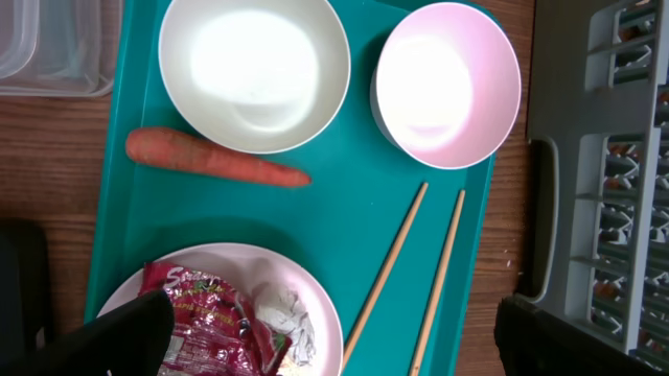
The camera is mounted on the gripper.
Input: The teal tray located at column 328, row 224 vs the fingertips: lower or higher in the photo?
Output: In the photo, the teal tray located at column 328, row 224 appears higher than the fingertips.
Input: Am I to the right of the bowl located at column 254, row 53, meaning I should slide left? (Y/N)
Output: Y.
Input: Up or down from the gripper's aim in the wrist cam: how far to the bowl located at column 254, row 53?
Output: In the wrist view, the vertical jog that puts the tool tip in line with the bowl located at column 254, row 53 is 5.2 centimetres up.
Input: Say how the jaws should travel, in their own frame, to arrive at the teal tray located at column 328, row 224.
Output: The hand-frame displacement from the fingertips to the teal tray located at column 328, row 224 is 0.5 centimetres left, 7.9 centimetres down and 17.0 centimetres forward.
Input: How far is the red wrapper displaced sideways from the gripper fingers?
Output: The arm's lateral step to align the jaws with the red wrapper is 7.9 centimetres left.
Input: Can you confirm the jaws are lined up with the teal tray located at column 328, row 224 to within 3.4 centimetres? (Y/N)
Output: N.
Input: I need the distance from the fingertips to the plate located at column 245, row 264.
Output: Right now, the plate located at column 245, row 264 is 17.7 centimetres from the gripper tips.
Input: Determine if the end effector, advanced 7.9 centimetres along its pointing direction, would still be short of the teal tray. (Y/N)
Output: Y.
